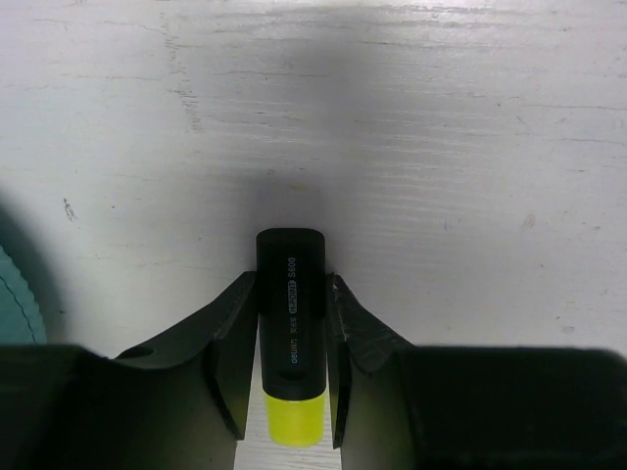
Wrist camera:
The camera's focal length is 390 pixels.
Where along the depth axis is the spot at pixel (311, 171), counting from the camera (millimetres)?
Approximately 129 millimeters
Where along the depth axis is the spot at pixel (398, 403), counting from the camera (millimetres)?
Approximately 36 millimeters
Where along the depth axis is the spot at pixel (60, 234), counting from the camera (millimetres)?
Approximately 149 millimeters
Where along the depth axis is the spot at pixel (156, 182), counting from the camera (millimetres)?
Approximately 135 millimeters
Where along the depth axis is the spot at pixel (354, 204), counting from the camera (millimetres)?
Approximately 134 millimeters
Where along the depth axis is the spot at pixel (506, 207), counting from the camera (millimetres)?
Approximately 130 millimeters
